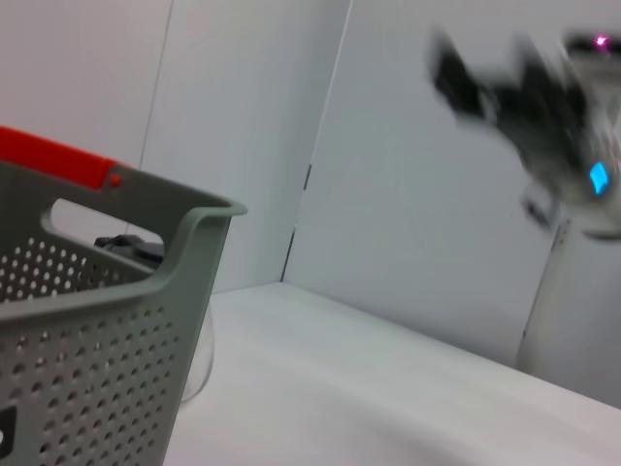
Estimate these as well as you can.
What's the camera's distance to the spot at pixel 416,35? Roughly 0.913 meters.
Camera distance of the spot at pixel 462,291? Close to 0.903 meters.
What's the distance to the spot at pixel 141,355 from the camera position? I'd estimate 0.292 meters.
How far would I have to move to get from the spot at pixel 343,143 to the spot at pixel 320,291 in a straight line? Looks like 0.249 meters.
